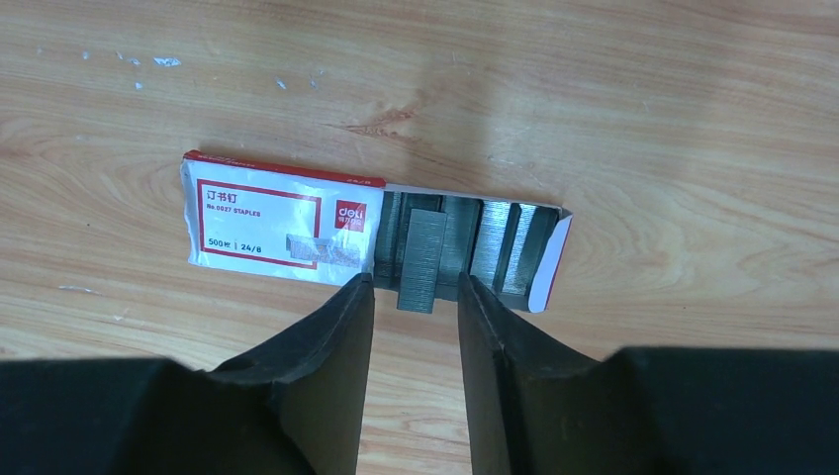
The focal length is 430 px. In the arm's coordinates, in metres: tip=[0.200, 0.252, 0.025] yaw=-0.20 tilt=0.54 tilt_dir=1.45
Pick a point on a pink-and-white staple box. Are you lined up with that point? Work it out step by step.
Pink-and-white staple box: pixel (267, 220)
Where the gripper would land: (399, 280)
Offset right in the picture ≈ -0.044 m
Offset up in the picture ≈ 0.024 m
Picture right, in the arm's axes = (cos(yaw), sin(yaw)) = (cos(-0.20), sin(-0.20)) = (0.980, -0.199)
Picture up, in the arm's axes = (-sin(yaw), cos(yaw)) = (0.199, 0.980)
Move = offset right · picture right + offset up · picture up = -0.044 · (0.980, -0.199) + 0.024 · (0.199, 0.980) = (-0.038, 0.032) m
Goal = tip + move = (0.200, 0.252) + (-0.038, 0.032) = (0.162, 0.284) m
Distance to move = √((-0.038)² + 0.032²) = 0.050 m
Lined up (within 0.02 m)? 0.050 ≥ 0.02, so no
